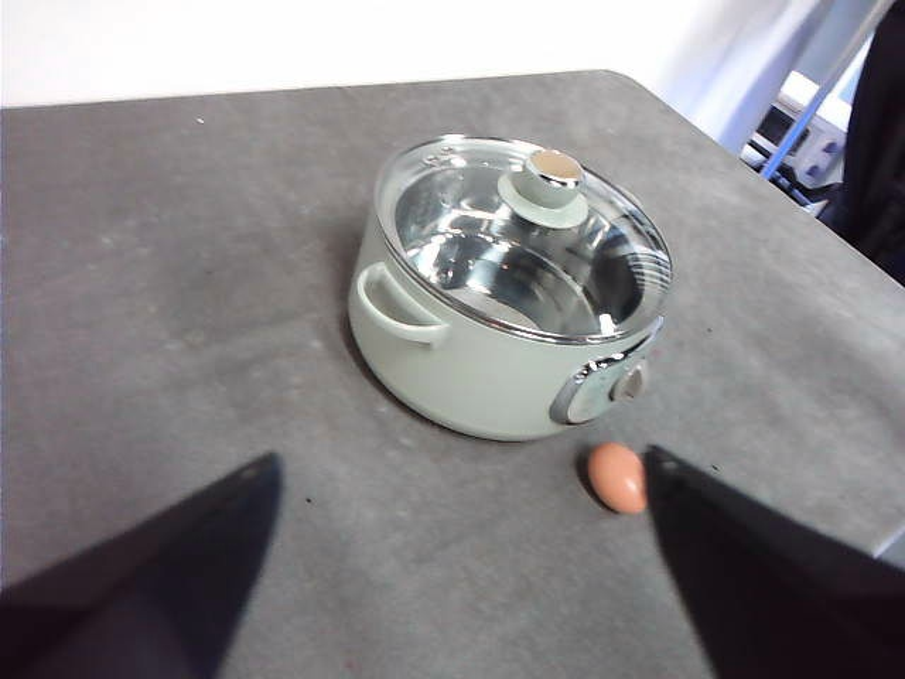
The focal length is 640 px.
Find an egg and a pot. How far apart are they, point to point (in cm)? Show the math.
Egg: at (614, 466), depth ≈ 49.3 cm
Pot: at (511, 283), depth ≈ 59.7 cm
Gap in the image plane ≈ 16.6 cm
Depth gap = 59.7 − 49.3 = 10.4 cm
Total distance = √(gap in the image plane² + depth gap²) = √(16.6² + 10.4²) = 19.6 cm
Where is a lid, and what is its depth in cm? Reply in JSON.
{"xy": [567, 269], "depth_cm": 59.2}
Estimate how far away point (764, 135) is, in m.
1.92
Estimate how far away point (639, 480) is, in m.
0.49
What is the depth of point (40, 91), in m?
0.65
